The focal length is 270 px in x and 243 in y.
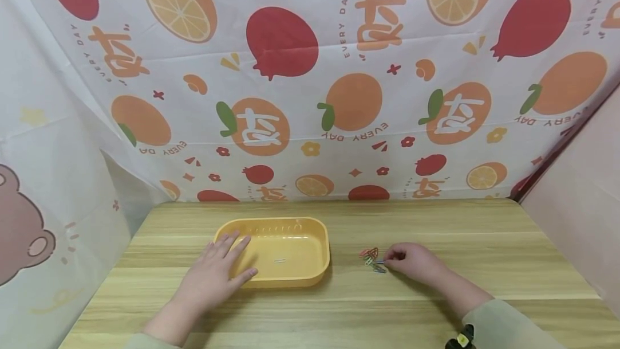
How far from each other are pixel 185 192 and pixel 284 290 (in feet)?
1.304

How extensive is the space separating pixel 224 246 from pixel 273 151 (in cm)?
24.4

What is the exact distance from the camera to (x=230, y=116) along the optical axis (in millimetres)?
535

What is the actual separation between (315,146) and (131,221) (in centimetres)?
53.6

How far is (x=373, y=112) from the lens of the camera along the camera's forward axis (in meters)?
0.538

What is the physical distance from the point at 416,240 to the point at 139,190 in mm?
703

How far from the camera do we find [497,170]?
0.689 metres

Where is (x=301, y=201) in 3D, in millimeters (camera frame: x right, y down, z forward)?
(-23, 84, 756)

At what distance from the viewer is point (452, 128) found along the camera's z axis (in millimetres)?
584

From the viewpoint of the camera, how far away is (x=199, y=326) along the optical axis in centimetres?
49.3

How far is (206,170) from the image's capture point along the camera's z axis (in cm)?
65.4

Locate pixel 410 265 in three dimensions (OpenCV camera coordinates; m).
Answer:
(0.193, 0.193, 0.520)

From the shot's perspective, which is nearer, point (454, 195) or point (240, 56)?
point (240, 56)

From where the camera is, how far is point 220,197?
2.438 feet

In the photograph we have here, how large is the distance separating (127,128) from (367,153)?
524 millimetres

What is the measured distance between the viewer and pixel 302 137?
57.8 centimetres

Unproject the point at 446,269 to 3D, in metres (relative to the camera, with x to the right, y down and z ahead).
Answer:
(0.250, 0.192, 0.496)

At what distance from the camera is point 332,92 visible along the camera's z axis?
50.1 cm

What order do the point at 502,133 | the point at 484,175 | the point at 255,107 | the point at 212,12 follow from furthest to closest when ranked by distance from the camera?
the point at 484,175 > the point at 502,133 > the point at 255,107 > the point at 212,12

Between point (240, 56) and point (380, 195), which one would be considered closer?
point (240, 56)

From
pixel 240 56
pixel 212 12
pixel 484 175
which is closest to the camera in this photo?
pixel 212 12

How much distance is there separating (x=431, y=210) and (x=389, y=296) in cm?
29.9
